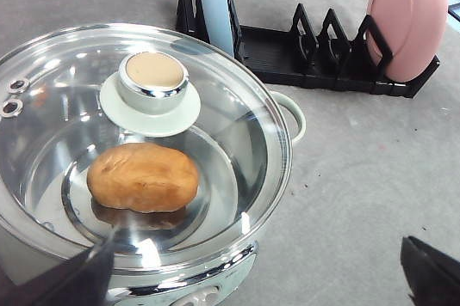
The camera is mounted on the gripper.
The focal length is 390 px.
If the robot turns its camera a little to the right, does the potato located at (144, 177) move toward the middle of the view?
No.
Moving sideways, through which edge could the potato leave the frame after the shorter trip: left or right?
Left.
